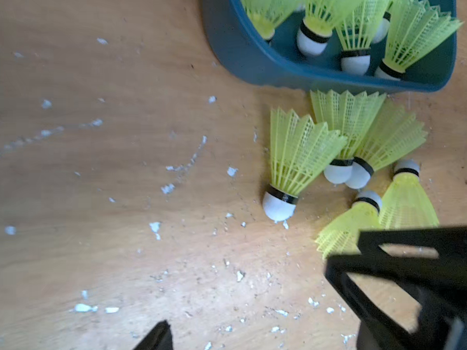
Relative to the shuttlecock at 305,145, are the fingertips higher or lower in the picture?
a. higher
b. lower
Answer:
b
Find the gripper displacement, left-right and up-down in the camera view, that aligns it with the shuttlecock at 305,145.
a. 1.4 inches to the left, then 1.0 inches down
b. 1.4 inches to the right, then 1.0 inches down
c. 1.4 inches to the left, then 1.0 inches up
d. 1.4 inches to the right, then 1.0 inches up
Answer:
d
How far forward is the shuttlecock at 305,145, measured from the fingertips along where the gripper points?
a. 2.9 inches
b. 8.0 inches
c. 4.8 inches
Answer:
c
